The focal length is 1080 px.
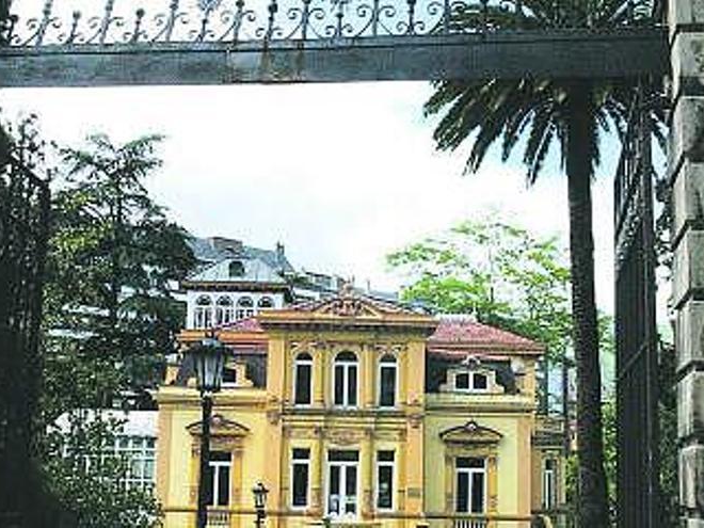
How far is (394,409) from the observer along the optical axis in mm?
38556

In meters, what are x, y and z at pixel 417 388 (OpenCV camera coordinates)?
(2.34, 4.45, 38.49)

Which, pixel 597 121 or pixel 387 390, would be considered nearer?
pixel 597 121

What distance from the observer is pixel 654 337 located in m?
5.11

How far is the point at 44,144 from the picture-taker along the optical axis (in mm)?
18108

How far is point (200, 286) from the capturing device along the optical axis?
47.9 meters

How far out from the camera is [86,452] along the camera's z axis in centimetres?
1956

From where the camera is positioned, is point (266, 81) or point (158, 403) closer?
point (266, 81)

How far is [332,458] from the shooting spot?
126ft

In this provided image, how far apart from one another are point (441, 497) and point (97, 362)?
17061mm

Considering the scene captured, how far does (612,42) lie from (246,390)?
33.8m

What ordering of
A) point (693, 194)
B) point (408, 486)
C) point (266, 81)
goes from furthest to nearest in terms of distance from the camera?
point (408, 486) > point (266, 81) > point (693, 194)

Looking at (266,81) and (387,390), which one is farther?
(387,390)

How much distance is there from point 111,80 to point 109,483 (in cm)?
1551

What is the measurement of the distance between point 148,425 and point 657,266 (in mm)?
35943

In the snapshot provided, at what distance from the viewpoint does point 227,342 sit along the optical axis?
1557 inches

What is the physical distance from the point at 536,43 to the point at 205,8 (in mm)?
1973

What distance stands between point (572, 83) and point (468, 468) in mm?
24708

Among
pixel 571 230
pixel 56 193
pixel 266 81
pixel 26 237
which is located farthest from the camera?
pixel 56 193

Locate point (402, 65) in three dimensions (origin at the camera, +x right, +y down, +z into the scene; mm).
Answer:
(280, -1097, 5965)

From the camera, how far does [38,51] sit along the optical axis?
629cm

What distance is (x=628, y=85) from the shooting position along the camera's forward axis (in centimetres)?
1509

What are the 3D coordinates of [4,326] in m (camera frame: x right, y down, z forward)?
(-2.26, 0.41, 6.93)
